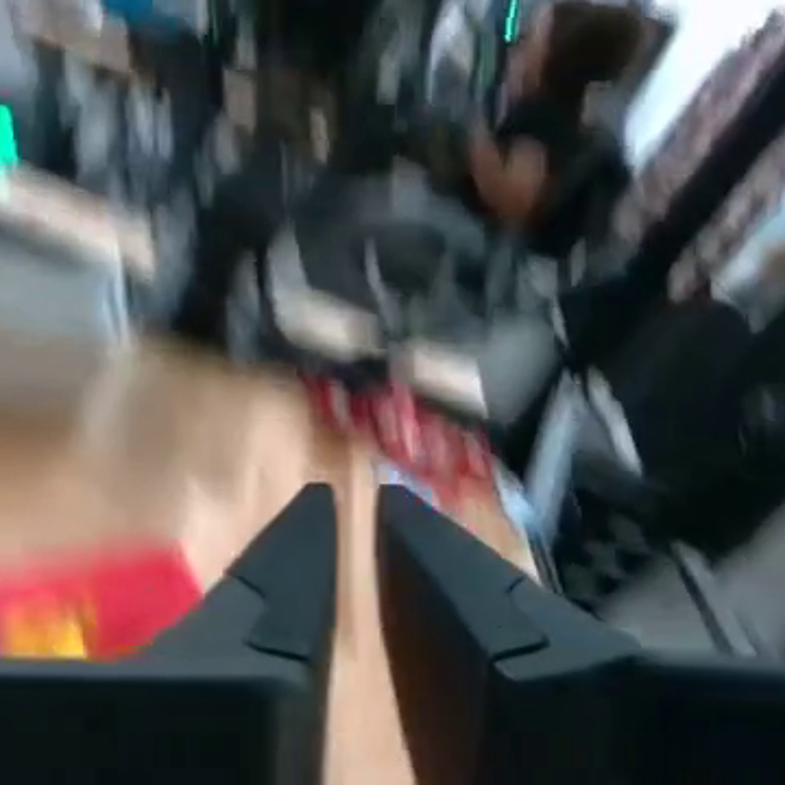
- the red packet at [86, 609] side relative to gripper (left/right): left
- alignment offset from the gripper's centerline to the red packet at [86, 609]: 12.2 cm to the left, then 17.7 cm down
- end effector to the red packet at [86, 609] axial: 21.6 cm
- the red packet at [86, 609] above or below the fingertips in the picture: below
